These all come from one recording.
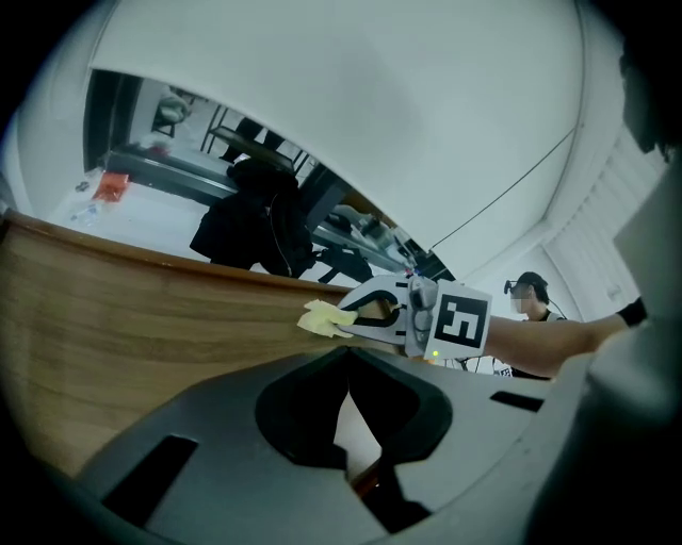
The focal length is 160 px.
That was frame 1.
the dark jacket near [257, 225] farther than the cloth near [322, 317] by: 26.7 cm
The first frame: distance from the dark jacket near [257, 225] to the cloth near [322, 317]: 41.8 cm
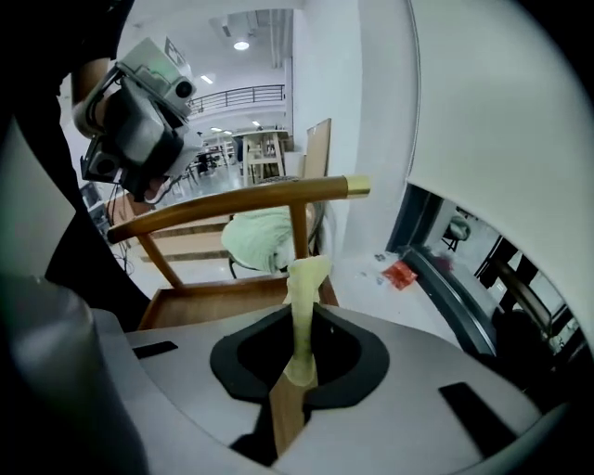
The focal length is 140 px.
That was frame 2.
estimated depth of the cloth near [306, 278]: 9.9 cm
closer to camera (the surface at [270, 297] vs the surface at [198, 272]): the surface at [270, 297]
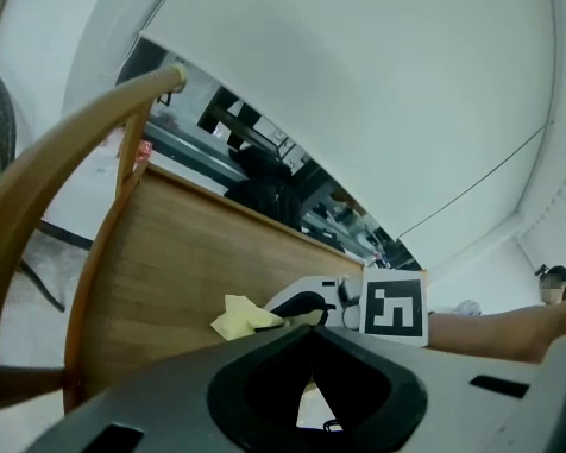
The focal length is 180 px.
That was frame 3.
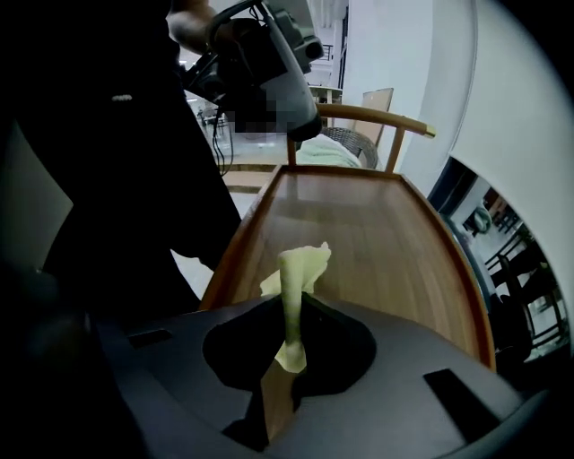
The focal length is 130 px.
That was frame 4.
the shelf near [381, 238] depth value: 15.7 cm
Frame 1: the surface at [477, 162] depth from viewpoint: 53.7 cm
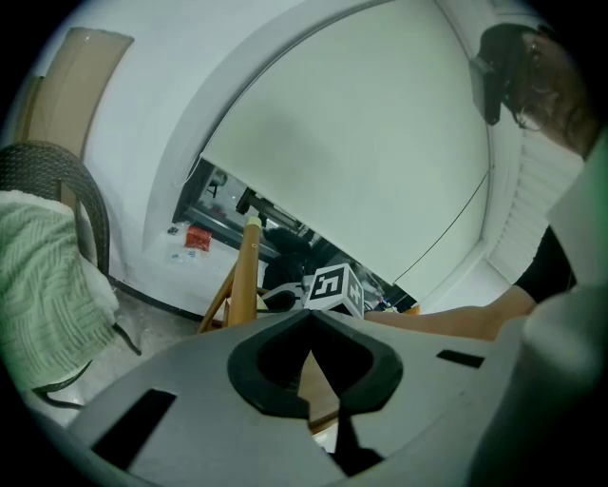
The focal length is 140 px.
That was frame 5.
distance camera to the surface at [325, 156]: 53.5 cm
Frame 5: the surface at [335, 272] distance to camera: 21.4 cm
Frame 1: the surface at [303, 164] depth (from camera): 102.0 cm
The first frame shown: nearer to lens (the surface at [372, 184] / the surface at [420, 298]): the surface at [420, 298]
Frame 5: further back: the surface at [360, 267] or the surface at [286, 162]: the surface at [360, 267]
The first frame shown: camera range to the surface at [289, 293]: 20.9 cm
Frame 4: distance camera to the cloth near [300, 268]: 10.8 cm
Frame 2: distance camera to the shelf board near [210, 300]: 17.8 cm
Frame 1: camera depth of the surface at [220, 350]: 12.1 cm
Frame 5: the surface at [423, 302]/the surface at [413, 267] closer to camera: the surface at [413, 267]
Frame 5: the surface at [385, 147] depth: 56.0 cm
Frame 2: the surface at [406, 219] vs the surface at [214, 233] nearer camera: the surface at [406, 219]
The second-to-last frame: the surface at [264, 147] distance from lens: 179.7 cm
